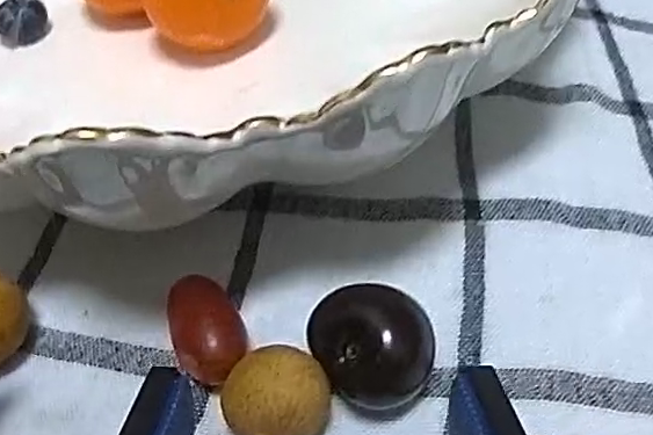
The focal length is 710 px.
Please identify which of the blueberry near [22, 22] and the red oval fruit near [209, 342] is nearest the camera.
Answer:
The red oval fruit is in front.
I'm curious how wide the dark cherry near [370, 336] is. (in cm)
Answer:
Something like 2.4 centimeters.
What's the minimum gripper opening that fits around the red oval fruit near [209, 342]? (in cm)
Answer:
1.8 centimeters or so.
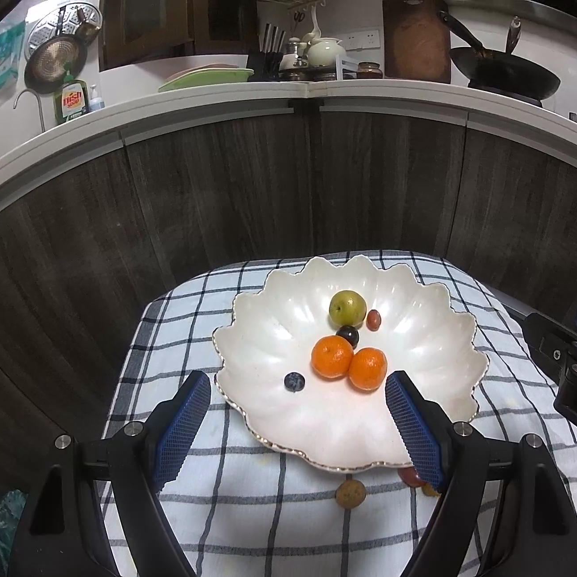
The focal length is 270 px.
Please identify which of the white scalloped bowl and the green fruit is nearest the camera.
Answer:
The white scalloped bowl is in front.
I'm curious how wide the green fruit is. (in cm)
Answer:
Something like 4.7 centimeters.
